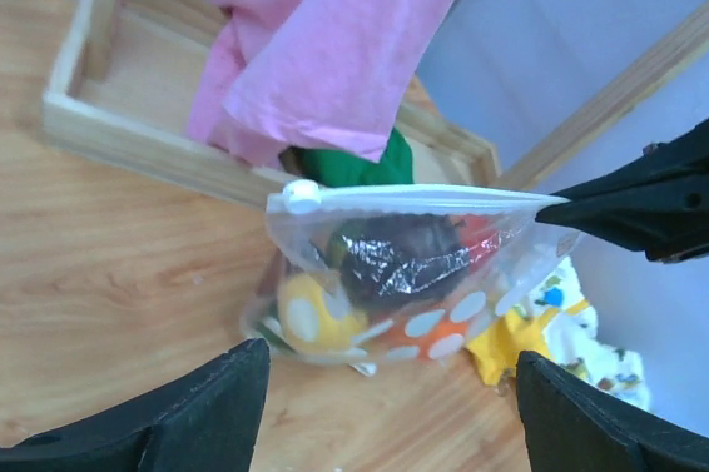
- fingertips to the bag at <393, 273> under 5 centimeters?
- No.
